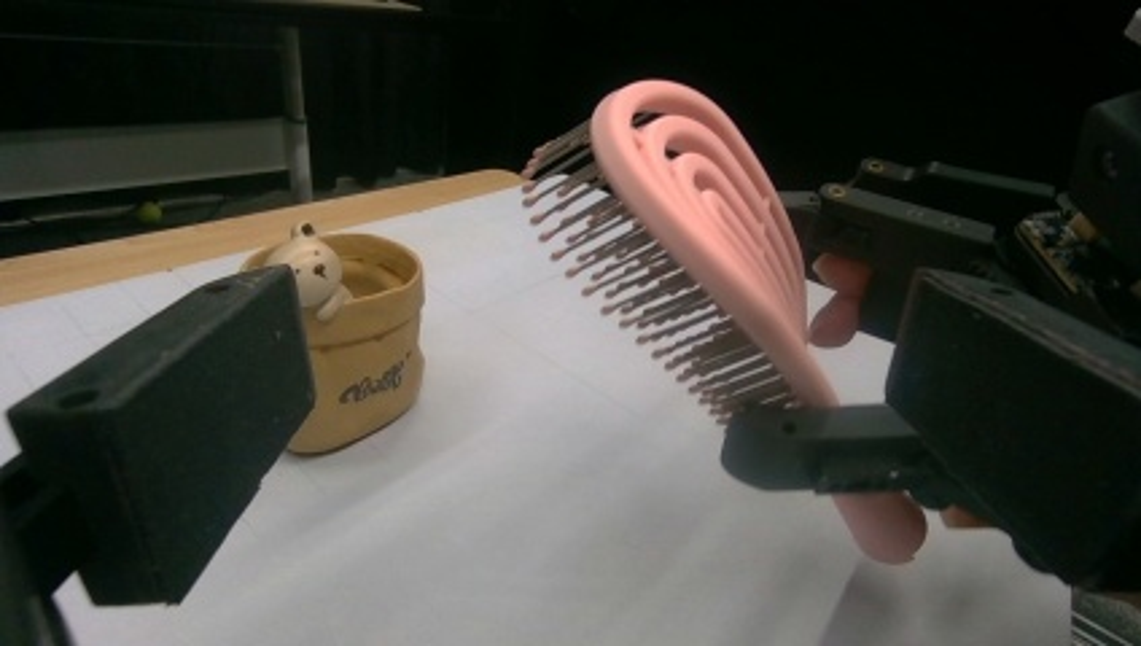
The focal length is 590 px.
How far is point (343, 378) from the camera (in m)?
0.251
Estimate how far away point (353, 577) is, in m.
0.220
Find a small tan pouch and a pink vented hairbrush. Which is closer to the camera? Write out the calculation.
Small tan pouch: pixel (367, 356), depth ≈ 25.5 cm
Pink vented hairbrush: pixel (652, 195), depth ≈ 11.3 cm
Depths: 11.3 < 25.5
Answer: pink vented hairbrush
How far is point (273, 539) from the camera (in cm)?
22.7
